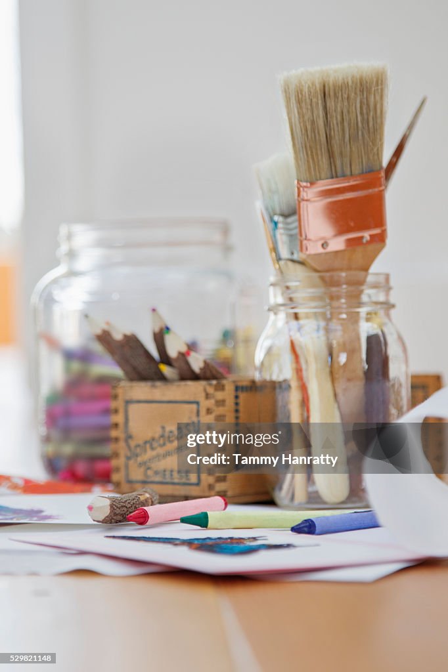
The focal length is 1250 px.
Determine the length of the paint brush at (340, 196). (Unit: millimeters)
182

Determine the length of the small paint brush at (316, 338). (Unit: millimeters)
188

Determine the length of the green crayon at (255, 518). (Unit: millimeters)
83

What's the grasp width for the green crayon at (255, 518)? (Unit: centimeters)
0.8

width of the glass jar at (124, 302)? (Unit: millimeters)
144

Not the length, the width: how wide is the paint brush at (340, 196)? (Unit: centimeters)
4.4

